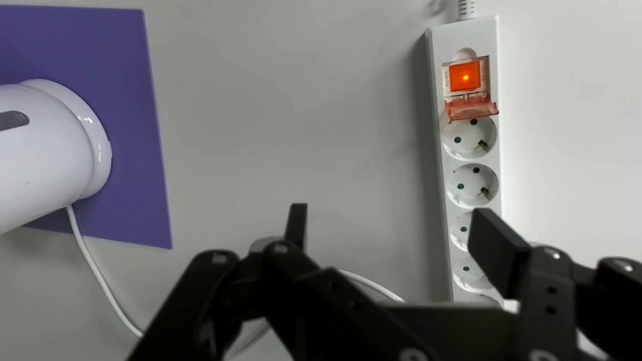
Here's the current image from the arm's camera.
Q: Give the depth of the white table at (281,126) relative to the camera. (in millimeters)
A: 358 mm.
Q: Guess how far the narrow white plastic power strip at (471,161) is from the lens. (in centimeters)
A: Estimated at 32.2 cm.
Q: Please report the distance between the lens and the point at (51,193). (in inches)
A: Looks like 13.6 in.
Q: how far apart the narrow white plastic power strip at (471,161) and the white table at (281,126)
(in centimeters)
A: Somewhere around 17.8 cm.
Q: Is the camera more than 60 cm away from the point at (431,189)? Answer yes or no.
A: No
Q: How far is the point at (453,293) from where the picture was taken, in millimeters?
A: Approximately 364 mm.
